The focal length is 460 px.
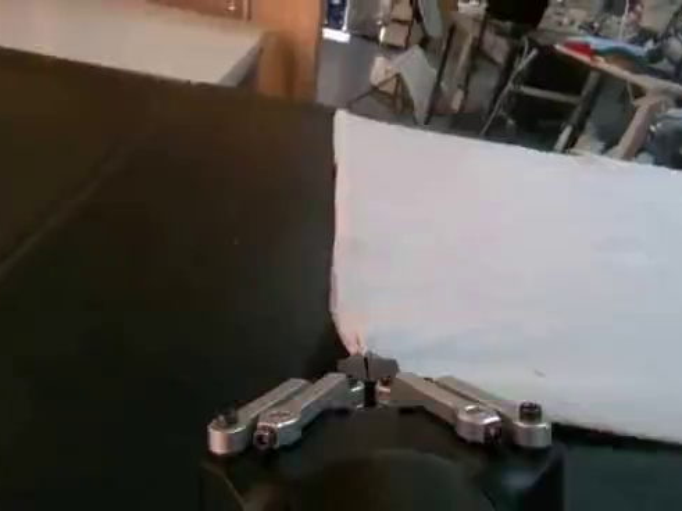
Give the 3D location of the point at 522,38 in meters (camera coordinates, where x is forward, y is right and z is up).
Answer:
(2.185, 0.875, 1.043)

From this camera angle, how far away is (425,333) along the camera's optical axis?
279mm

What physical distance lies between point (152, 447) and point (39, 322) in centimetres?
10.5

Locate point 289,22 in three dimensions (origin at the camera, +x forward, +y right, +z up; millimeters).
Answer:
(1065, -119, 542)

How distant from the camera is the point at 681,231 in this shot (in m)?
0.494

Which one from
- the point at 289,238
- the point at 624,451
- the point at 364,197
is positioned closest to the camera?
the point at 624,451

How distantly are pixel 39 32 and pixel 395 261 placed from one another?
0.748 metres

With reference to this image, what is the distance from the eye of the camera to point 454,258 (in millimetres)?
373

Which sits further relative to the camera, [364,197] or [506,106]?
[506,106]

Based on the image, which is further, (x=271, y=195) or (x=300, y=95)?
(x=300, y=95)

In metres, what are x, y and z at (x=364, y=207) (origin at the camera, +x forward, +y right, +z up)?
(0.422, 0.022, 0.044)

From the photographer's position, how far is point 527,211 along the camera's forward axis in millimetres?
468

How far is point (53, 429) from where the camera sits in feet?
0.666

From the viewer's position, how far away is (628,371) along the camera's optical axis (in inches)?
11.54

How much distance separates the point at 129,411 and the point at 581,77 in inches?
169.19

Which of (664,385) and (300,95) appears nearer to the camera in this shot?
(664,385)

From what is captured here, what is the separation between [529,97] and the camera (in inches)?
158.38

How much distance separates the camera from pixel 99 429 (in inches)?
8.15

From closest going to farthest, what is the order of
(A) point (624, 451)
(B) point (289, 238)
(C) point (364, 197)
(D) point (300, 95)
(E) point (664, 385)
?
(A) point (624, 451) < (E) point (664, 385) < (B) point (289, 238) < (C) point (364, 197) < (D) point (300, 95)

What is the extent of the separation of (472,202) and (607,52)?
1722 mm

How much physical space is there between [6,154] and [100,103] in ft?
0.507

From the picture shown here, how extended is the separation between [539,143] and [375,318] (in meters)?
3.815

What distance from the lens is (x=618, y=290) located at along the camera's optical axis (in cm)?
37.0
